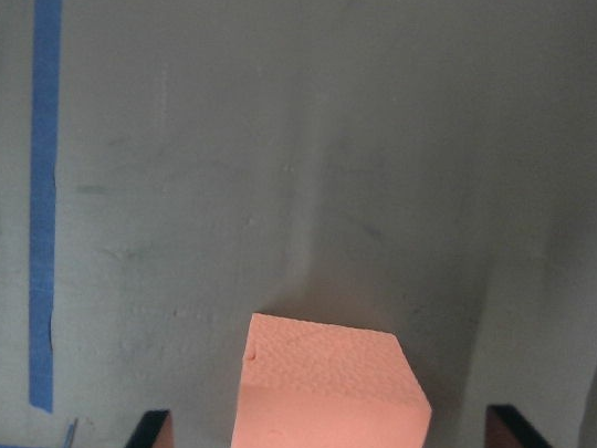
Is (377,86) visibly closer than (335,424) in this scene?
No

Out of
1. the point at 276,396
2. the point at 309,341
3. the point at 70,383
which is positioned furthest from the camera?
the point at 70,383

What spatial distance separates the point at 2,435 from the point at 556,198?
250 millimetres

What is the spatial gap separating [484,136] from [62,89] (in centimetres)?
16.1

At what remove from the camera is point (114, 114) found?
7.64 inches

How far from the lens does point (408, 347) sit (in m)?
0.212

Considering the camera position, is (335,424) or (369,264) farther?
(369,264)

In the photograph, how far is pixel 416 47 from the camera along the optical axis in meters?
0.192

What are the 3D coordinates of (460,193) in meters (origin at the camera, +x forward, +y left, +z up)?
(0.201, -0.063, 0.012)

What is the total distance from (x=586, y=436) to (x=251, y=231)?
0.169 metres

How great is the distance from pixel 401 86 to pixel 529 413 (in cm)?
14.6

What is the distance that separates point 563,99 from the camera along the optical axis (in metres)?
0.196

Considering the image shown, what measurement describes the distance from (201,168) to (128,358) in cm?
8.5

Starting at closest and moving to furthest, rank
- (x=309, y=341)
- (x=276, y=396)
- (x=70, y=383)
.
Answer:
(x=276, y=396), (x=309, y=341), (x=70, y=383)

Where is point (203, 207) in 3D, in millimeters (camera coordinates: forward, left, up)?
(201, 37, 6)

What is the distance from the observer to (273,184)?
20.0 cm

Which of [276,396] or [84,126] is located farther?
[84,126]

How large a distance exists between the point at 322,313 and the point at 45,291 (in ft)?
0.370

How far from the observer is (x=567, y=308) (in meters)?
0.210

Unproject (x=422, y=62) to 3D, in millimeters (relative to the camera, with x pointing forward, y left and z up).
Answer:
(193, -46, 60)

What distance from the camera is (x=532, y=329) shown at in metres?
0.212

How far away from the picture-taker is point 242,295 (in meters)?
0.207

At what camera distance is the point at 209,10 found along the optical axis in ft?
0.619
